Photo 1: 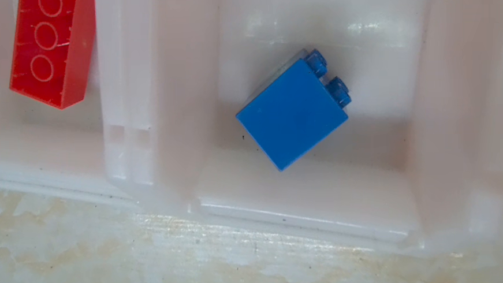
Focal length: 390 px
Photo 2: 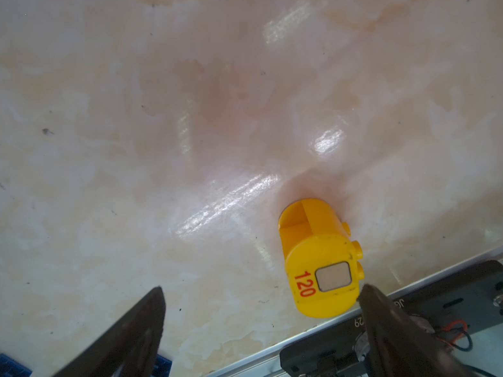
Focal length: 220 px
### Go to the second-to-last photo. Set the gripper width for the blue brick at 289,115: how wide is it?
A grasp on the blue brick at 289,115 requires a jaw opening of about 3.8 cm.

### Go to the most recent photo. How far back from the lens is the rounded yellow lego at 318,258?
As far as I can tell, the rounded yellow lego at 318,258 is 11.3 cm from the camera.

